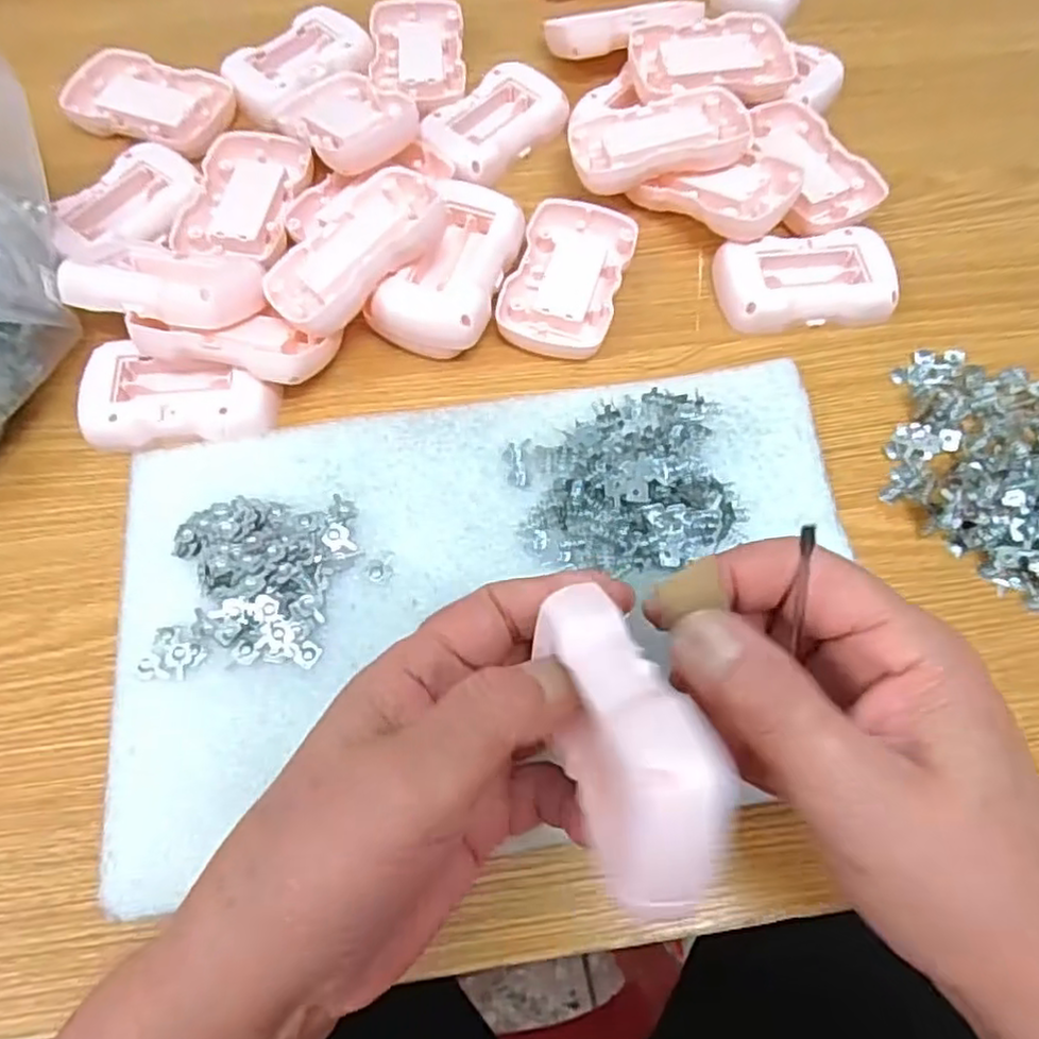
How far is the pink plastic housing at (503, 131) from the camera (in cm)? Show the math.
Edge pixels: (444, 163), (550, 80)
Real size ≈ 7.6 cm
Size in pixels = sqrt((550 - 444)^2 + (163 - 80)^2) = 135 px
Focal length ≈ 720 px
Distance = focal length * real size / size in pixels = 720 * 7.6 / 135 = 40.5 cm
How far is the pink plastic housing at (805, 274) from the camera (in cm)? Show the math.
Edge pixels: (714, 294), (897, 272)
Real size ≈ 9.3 cm
Size in pixels = sqrt((897 - 714)^2 + (294 - 272)^2) = 184 px
Distance = focal length * real size / size in pixels = 720 * 9.3 / 184 = 36.4 cm
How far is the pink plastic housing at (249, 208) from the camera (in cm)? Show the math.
Edge pixels: (269, 133), (221, 255)
Real size ≈ 6.9 cm
Size in pixels = sqrt((269 - 221)^2 + (255 - 133)^2) = 131 px
Distance = focal length * real size / size in pixels = 720 * 6.9 / 131 = 37.9 cm
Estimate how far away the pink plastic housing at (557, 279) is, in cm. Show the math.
Edge pixels: (590, 203), (539, 355)
Real size ≈ 8.1 cm
Size in pixels = sqrt((590 - 539)^2 + (355 - 203)^2) = 160 px
Distance = focal length * real size / size in pixels = 720 * 8.1 / 160 = 36.5 cm
